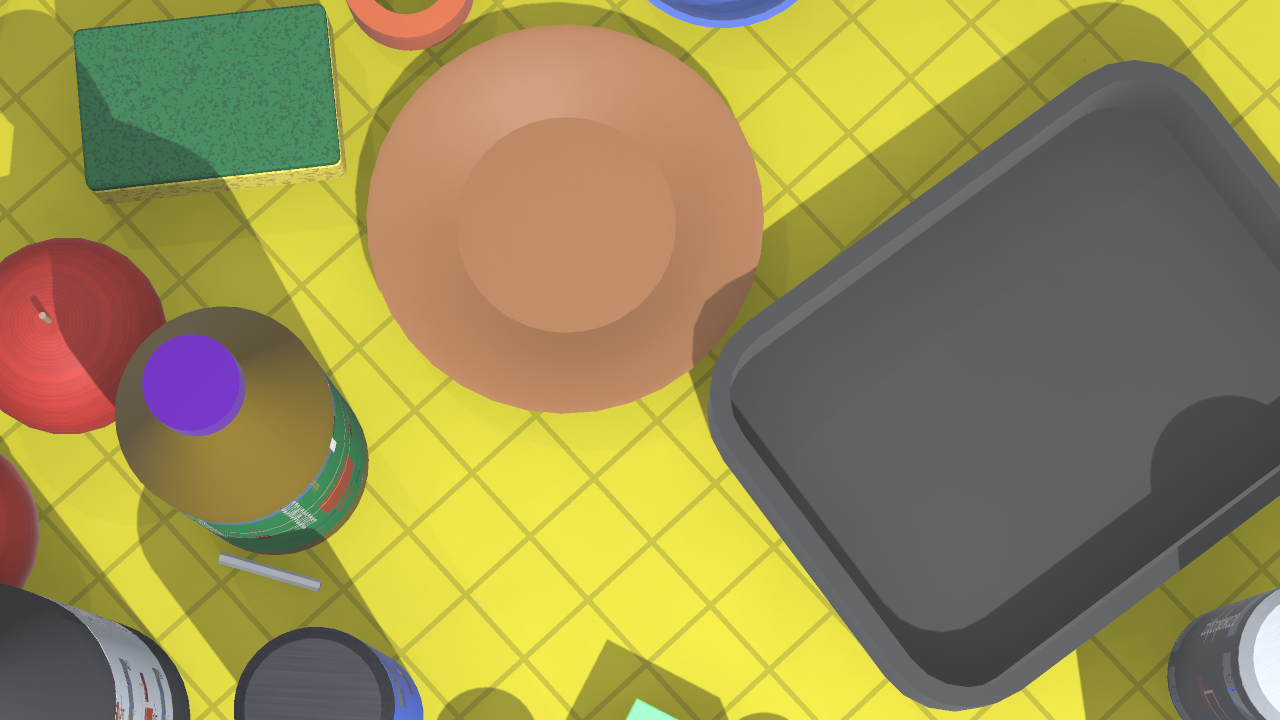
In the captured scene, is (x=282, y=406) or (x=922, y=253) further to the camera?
(x=922, y=253)

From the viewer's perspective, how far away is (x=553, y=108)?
107.6 centimetres

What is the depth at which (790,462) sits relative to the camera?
1.057 meters

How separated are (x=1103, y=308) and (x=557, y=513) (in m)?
0.223

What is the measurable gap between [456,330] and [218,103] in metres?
0.124

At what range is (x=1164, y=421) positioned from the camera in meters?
1.060

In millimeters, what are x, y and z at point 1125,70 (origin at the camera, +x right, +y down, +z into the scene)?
(181, -108, 1038)

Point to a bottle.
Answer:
(241, 431)

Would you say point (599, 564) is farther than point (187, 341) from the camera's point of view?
Yes

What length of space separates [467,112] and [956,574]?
25.6cm

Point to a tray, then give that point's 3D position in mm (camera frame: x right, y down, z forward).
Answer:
(1023, 388), at (146, 11, 1062)

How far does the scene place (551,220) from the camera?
1071 mm

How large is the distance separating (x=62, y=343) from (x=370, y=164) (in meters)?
0.147

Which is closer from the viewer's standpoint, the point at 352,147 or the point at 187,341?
the point at 187,341

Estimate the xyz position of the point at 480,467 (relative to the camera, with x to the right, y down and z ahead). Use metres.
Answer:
(-0.061, 0.041, 1.060)

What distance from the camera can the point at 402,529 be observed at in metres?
1.056

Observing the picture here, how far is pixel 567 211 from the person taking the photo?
42.17 inches

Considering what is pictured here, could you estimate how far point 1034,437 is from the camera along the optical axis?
105.9 centimetres

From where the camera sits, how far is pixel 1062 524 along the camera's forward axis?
1.053 metres
